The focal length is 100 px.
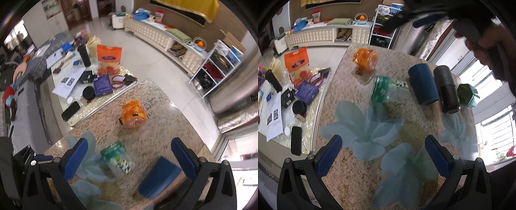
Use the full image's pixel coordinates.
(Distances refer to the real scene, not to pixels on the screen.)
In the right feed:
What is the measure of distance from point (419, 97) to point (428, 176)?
0.236 metres

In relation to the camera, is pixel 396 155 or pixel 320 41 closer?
pixel 396 155

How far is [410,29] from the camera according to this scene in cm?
102.5

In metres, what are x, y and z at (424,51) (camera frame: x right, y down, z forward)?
(0.604, -0.841, 1.245)

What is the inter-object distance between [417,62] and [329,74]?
1.861 feet

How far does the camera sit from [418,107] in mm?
287

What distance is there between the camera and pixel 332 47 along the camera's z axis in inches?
52.41

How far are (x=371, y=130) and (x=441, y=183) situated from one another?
27.5 cm

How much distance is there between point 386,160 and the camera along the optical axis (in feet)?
0.668

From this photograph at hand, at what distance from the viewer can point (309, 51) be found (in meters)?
1.180

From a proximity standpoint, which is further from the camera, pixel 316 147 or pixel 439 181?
pixel 439 181

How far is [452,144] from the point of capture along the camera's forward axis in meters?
0.269

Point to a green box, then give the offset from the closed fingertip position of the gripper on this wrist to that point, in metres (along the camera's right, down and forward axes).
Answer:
[467,95], offset (0.349, -0.085, 0.175)

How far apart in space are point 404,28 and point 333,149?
1.555 metres

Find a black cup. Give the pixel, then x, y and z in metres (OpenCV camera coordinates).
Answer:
(446, 90), at (0.210, -0.057, 0.285)

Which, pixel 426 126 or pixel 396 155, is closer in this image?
pixel 396 155

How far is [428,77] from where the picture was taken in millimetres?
261

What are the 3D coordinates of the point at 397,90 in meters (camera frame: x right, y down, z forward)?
(0.027, -0.036, 0.215)

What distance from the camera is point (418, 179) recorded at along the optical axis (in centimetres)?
19.7
